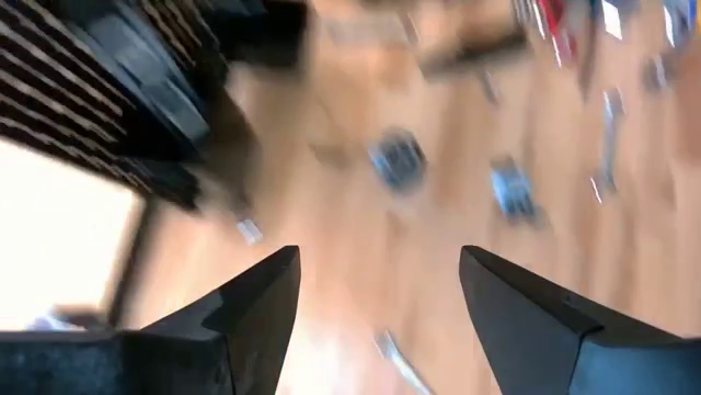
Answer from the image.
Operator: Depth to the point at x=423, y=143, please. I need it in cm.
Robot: The depth is 48.5 centimetres.
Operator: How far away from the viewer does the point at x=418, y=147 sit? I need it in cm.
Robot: Depth: 44.9 centimetres.
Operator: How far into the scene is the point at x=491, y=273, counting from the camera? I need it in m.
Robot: 0.087 metres from the camera.
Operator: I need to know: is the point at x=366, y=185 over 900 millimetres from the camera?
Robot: No
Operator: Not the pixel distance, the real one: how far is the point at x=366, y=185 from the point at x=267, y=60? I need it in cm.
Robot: Looks like 22.4 centimetres.
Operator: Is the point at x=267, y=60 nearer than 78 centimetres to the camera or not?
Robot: Yes
